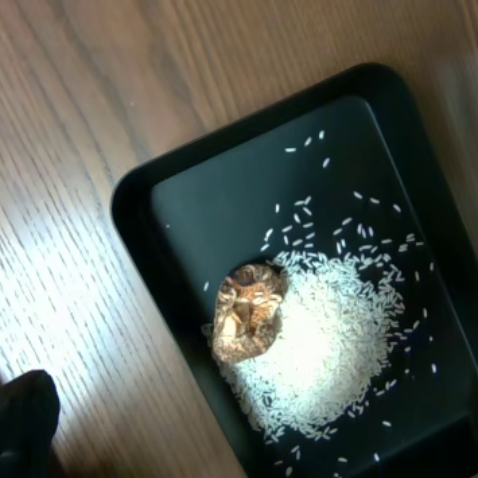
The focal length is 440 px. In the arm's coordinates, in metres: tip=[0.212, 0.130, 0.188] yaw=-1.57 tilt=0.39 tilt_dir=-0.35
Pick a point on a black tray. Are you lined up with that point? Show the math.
Black tray: pixel (221, 195)
Going straight down, the gripper lands at: (220, 260)
Offset right in the picture ~ 0.001 m
Offset up in the picture ~ 0.042 m
Picture right, in the arm's axes = (cos(yaw), sin(yaw)) = (cos(-1.57), sin(-1.57)) = (0.001, -1.000)
Picture up, in the arm's axes = (-sin(yaw), cos(yaw)) = (1.000, 0.001)
Move = offset right * picture right + offset up * picture up = 0.001 * (0.001, -1.000) + 0.042 * (1.000, 0.001) = (0.042, -0.001) m
New position = tip + move = (0.212, 0.130) + (0.042, -0.001) = (0.254, 0.129) m
Length of the move = sqrt(0.042**2 + (-0.001)**2) = 0.042 m
Lined up (within 0.02 m)? 0.042 >= 0.02, so no
